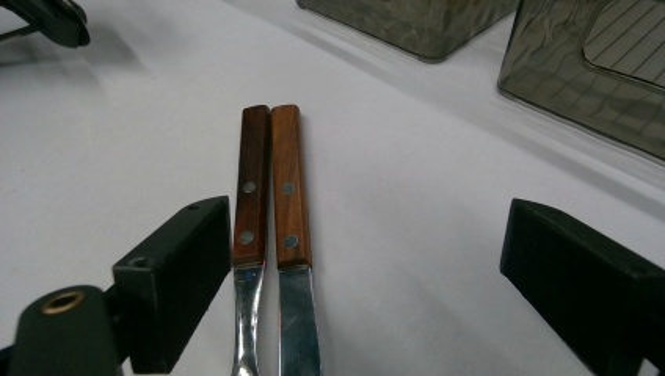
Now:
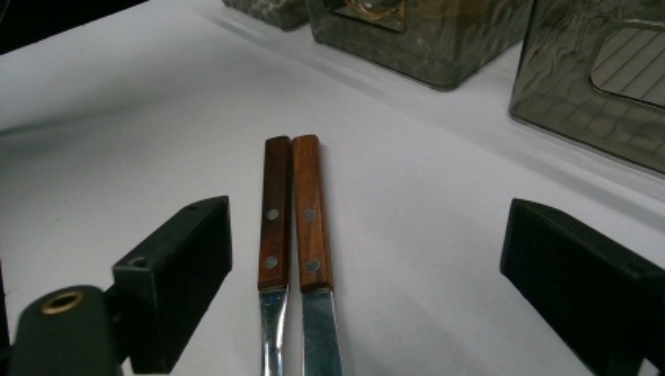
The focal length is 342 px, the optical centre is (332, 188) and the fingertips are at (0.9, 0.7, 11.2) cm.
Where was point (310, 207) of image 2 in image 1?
[289, 180]
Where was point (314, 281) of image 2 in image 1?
[291, 257]
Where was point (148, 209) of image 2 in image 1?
[115, 180]
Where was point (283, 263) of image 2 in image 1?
[259, 239]
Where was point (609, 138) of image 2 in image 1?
[596, 116]
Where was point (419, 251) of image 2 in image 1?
[402, 228]
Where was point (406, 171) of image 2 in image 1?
[391, 145]
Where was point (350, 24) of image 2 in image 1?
out of view
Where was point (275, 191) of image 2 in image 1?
[252, 163]
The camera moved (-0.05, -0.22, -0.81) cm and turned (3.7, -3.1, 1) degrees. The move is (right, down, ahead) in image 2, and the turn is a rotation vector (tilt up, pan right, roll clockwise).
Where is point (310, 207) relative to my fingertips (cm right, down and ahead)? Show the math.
Same point in image 1: (289, 180)
Lens distortion: small
Without the rotation = (289, 180) rotated by (-3.7, 3.1, -1) degrees = (308, 203)
Shift in y = 203 − 207 = -4 px, too small to triangulate
Depth by eye ≈ 16.4 cm
Right of the camera = (x − centre x) × depth ÷ focal length = (310 − 332) × 16.4 ÷ 342 = -1.1 cm
Down from the camera = (y − centre y) × depth ÷ focal length = (207 − 188) × 16.4 ÷ 342 = 0.9 cm
Offset = (right, down, depth) − fingertips = (-1.1, 0.9, 16.4) − (0.9, 0.7, 11.2) = (-2.0, 0.2, 5.2) cm
Between the fingers? no
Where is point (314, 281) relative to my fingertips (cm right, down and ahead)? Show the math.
Same point in image 1: (291, 257)
Lens distortion: small
Without the rotation = (291, 257) rotated by (-3.7, 3.1, -1) degrees = (311, 280)
Shift in x = 311 − 314 = -3 px, too small to triangulate
Depth by eye ≈ 13.8 cm
Right of the camera = (x − centre x) × depth ÷ focal length = (314 − 332) × 13.8 ÷ 342 = -0.7 cm
Down from the camera = (y − centre y) × depth ÷ focal length = (281 − 188) × 13.8 ÷ 342 = 3.8 cm
Offset = (right, down, depth) − fingertips = (-0.7, 3.8, 13.8) − (0.9, 0.7, 11.2) = (-1.6, 3.1, 2.6) cm
Between the fingers? no
